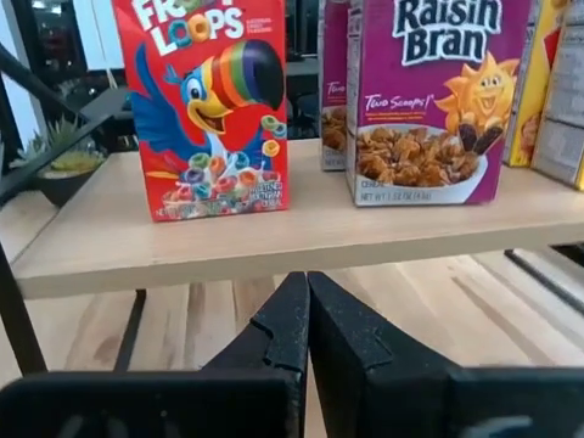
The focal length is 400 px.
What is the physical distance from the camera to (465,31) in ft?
0.59

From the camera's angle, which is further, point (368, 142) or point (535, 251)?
point (535, 251)

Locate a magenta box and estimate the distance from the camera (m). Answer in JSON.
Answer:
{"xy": [430, 99], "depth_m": 0.192}

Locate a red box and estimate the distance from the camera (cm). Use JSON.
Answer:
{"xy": [201, 110], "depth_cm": 18.5}

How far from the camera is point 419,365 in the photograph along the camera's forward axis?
6.0 cm

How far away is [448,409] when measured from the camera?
3.7 cm

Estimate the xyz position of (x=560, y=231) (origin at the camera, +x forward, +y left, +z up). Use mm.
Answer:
(198, -130, -6)

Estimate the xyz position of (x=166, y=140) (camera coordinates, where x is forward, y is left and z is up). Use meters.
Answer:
(0.187, 0.061, 0.038)

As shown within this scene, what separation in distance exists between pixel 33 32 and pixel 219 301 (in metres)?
3.89

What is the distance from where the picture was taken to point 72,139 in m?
0.24

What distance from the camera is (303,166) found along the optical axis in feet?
0.94

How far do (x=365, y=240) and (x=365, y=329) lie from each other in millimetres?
115

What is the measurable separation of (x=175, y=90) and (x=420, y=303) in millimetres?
300

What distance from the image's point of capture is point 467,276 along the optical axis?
419 mm

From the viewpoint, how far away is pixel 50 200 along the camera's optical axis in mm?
589

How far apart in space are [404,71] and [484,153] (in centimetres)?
6.0

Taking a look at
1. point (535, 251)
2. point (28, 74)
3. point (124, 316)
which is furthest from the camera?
point (28, 74)

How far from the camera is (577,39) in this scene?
0.712ft

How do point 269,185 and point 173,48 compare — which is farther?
point 269,185
